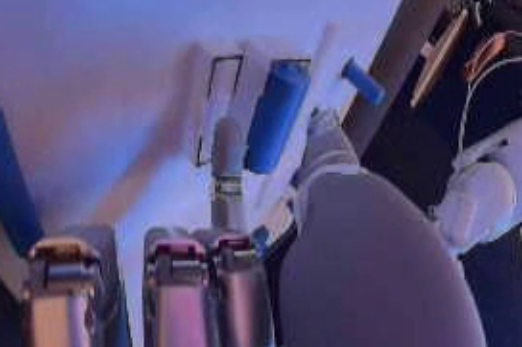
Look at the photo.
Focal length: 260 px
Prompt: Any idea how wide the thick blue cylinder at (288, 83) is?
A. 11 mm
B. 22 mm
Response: B. 22 mm

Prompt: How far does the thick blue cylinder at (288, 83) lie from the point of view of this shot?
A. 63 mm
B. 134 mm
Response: B. 134 mm

